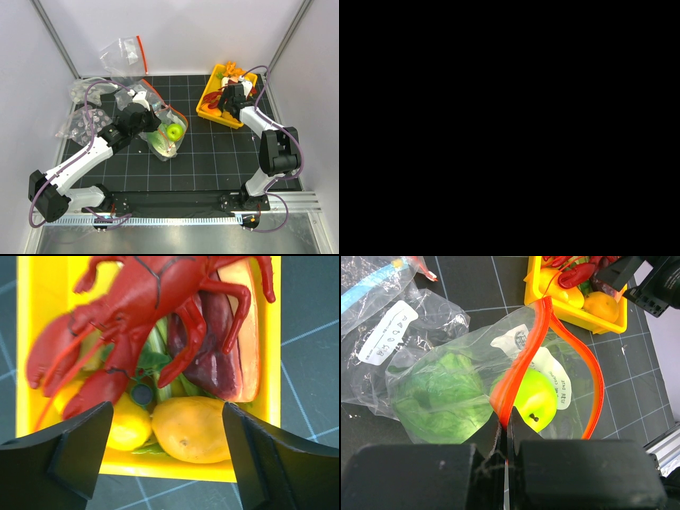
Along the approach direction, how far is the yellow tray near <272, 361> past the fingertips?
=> About 4.3 centimetres.
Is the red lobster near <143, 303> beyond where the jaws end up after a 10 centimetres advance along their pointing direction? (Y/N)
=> N
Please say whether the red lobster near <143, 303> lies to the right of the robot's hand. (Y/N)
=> N
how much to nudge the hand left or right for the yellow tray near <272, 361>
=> My estimate is 8.9 centimetres to the right.
